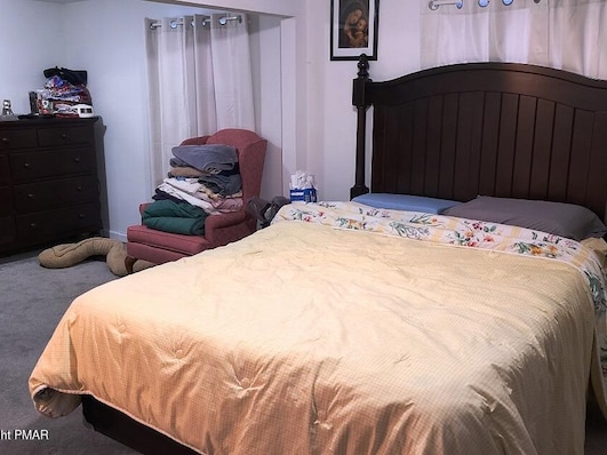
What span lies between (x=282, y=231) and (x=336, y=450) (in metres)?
1.69

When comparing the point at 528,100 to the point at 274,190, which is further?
the point at 274,190

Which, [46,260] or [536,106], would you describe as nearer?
[536,106]

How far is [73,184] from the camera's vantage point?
5077 millimetres

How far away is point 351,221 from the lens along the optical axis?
318cm

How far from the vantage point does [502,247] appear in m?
2.72

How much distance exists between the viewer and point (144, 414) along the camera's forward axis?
6.54 ft

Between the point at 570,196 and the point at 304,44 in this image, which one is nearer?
the point at 570,196

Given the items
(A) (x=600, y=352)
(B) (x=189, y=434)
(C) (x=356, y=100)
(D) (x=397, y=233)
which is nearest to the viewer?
(B) (x=189, y=434)

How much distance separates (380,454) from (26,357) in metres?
2.27

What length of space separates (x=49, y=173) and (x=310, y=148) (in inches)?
90.8

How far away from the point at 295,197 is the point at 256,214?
265 mm

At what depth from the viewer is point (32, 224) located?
15.8 feet

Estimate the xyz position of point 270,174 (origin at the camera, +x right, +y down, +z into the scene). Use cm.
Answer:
(-23, -37, 423)

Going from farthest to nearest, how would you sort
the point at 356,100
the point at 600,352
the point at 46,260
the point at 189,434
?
the point at 46,260 → the point at 356,100 → the point at 600,352 → the point at 189,434

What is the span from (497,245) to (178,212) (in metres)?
2.10

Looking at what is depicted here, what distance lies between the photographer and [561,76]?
2.99 meters

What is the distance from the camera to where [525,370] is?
1.71 m

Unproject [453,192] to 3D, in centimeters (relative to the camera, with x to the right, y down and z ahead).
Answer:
(83, -19, 341)

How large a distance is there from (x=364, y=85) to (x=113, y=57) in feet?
8.12

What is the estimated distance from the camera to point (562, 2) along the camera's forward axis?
9.85ft

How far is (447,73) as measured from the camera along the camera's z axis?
131 inches

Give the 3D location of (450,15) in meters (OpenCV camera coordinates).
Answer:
(0.80, -1.15, 3.33)
